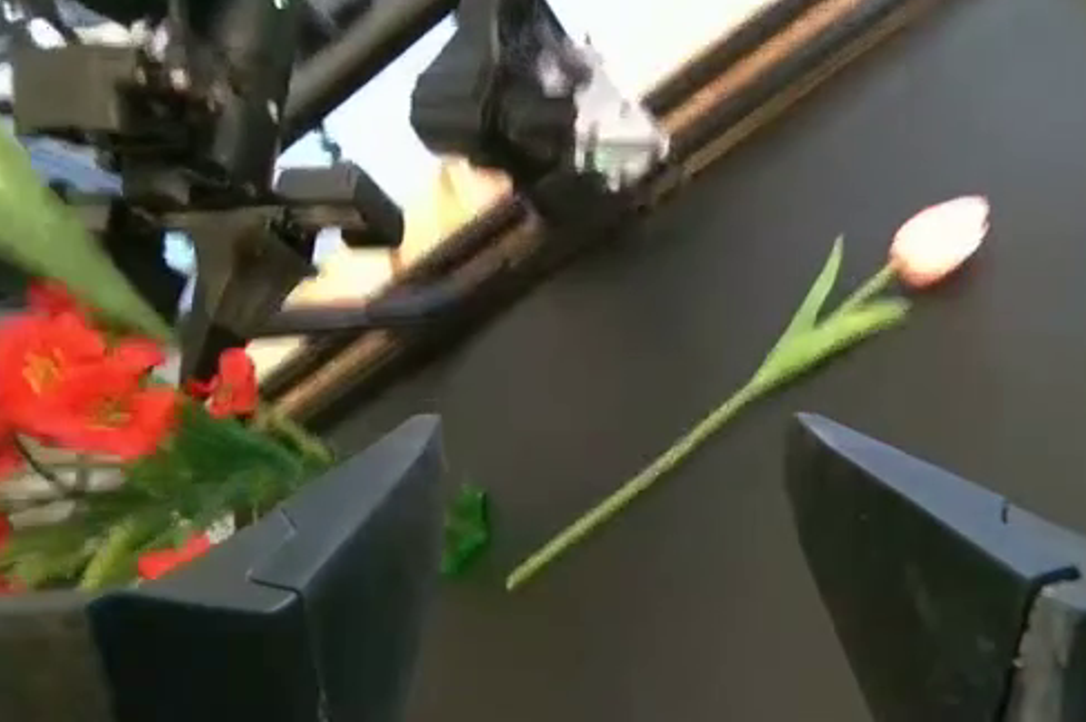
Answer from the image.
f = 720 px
Hey, how wide's the pale pink bud at column 937, row 241?

3.5 cm

What is the Euclidean distance between the green stem at column 743, row 397 and the pale pink bud at column 937, row 241?

13.5 cm

